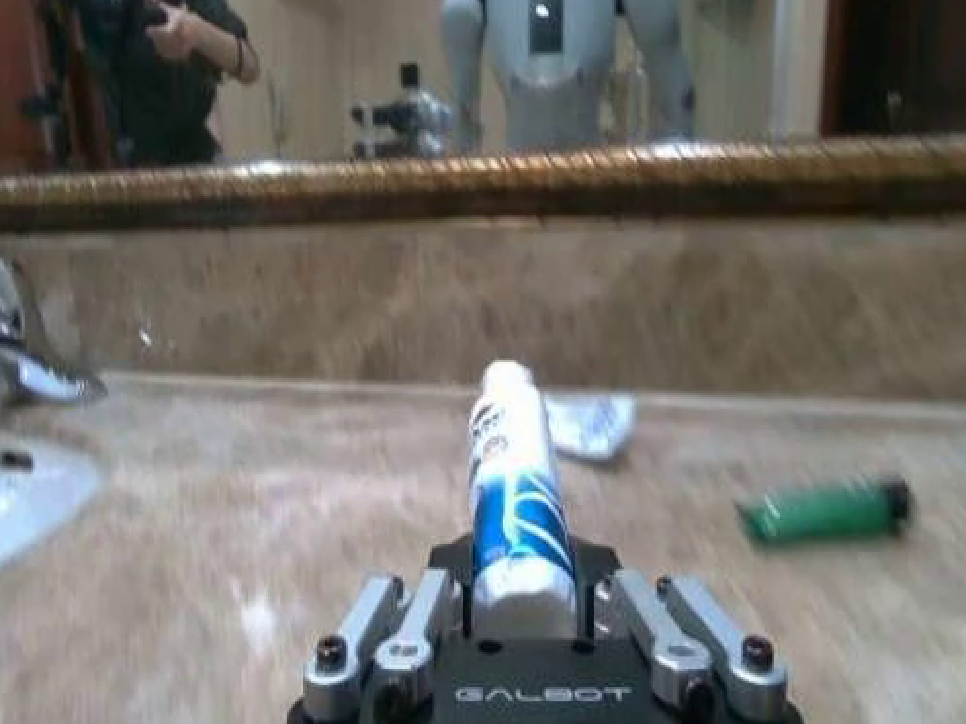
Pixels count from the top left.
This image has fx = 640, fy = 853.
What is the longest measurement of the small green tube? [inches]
4.2
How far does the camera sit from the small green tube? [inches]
15.5
